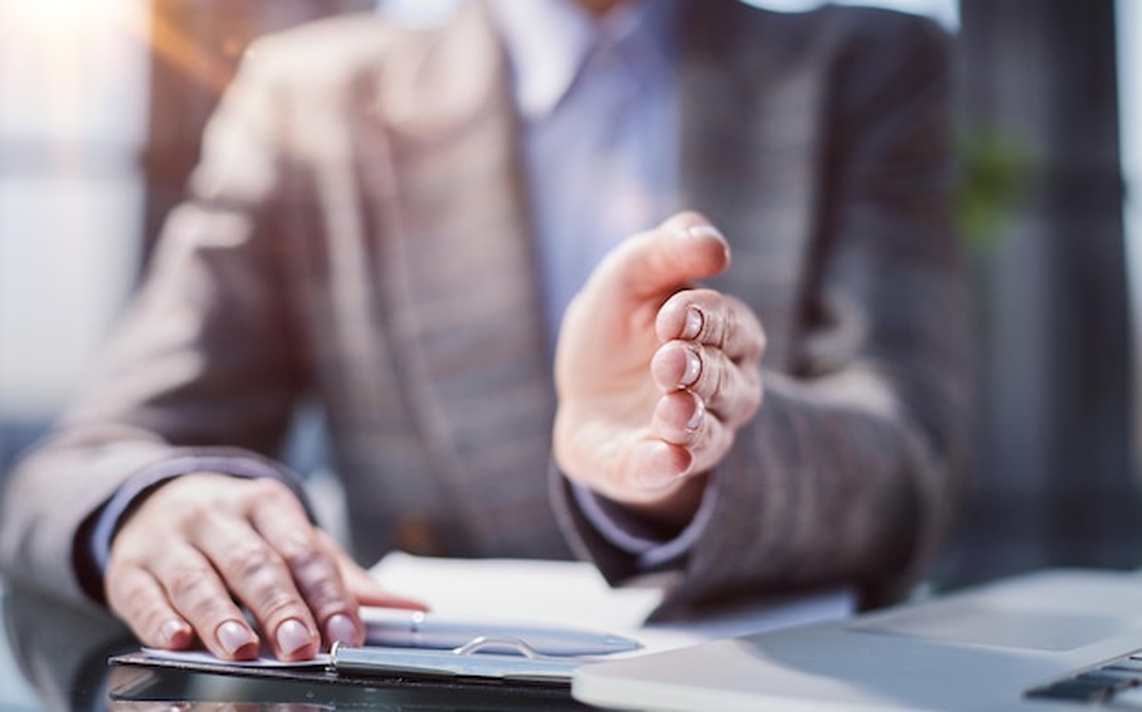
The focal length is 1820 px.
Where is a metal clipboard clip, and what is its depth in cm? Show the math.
Pixel: (458, 661)
Edge pixels: (331, 659), (586, 661)
Size in the image = √((586 − 331)² + (661 − 659)²) = 255 px
Physical size ≈ 9.0 cm
Distance = focal length × physical size / size in the image = 1820 × 9.0 / 255 = 64.2 cm
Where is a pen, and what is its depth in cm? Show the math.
Pixel: (471, 630)
Edge pixels: (365, 627), (639, 645)
Size in the image = √((639 − 365)² + (645 − 627)²) = 275 px
Physical size ≈ 10.7 cm
Distance = focal length × physical size / size in the image = 1820 × 10.7 / 275 = 70.8 cm
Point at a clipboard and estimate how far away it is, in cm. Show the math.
Pixel: (389, 663)
Edge pixels: (108, 659), (597, 659)
Size in the image = 597 − 108 = 489 px
Physical size ≈ 17.3 cm
Distance = focal length × physical size / size in the image = 1820 × 17.3 / 489 = 64.4 cm
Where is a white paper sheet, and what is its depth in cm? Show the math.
Pixel: (582, 597)
Edge pixels: (371, 572), (845, 616)
Size in the image = √((845 − 371)² + (616 − 572)²) = 476 px
Physical size ≈ 23.8 cm
Distance = focal length × physical size / size in the image = 1820 × 23.8 / 476 = 91.0 cm
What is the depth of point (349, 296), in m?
1.35
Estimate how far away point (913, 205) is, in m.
1.34
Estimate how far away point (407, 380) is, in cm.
134.1
